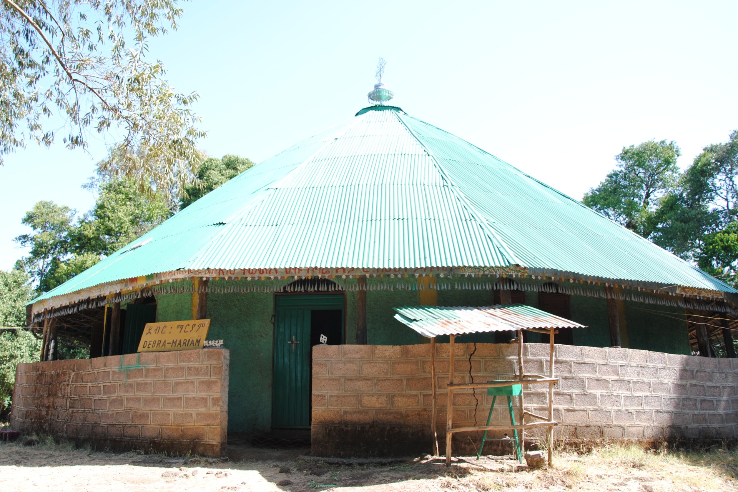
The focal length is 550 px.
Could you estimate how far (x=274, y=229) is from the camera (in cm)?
872

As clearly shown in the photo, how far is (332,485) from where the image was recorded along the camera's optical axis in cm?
592

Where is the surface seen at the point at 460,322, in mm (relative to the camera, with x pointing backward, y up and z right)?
(-6371, -886, 1062)

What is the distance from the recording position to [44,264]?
2977 centimetres

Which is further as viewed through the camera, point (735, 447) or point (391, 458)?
point (735, 447)

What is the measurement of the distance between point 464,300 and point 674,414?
3453 mm

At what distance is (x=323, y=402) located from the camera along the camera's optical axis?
707cm

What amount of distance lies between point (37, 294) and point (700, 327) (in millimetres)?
26271

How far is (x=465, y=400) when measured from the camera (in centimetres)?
695

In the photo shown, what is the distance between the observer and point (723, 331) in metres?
11.1

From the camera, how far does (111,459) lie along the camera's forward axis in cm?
725

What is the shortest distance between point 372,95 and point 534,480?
11645 millimetres

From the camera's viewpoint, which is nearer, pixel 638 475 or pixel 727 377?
pixel 638 475

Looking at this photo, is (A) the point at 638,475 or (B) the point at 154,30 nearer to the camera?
(A) the point at 638,475

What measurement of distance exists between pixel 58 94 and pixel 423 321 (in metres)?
8.00

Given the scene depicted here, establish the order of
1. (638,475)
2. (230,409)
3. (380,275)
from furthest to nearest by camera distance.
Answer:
(230,409), (380,275), (638,475)

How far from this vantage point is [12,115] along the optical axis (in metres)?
10.1

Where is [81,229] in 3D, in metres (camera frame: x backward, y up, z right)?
(-26.48, 0.78, -13.86)

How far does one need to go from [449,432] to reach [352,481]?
1.20 meters

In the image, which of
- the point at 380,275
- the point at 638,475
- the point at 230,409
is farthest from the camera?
the point at 230,409

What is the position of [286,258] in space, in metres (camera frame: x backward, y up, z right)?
(-7.71, -0.18, -1.16)

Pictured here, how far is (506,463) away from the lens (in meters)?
6.42

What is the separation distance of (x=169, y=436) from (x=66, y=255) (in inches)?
993
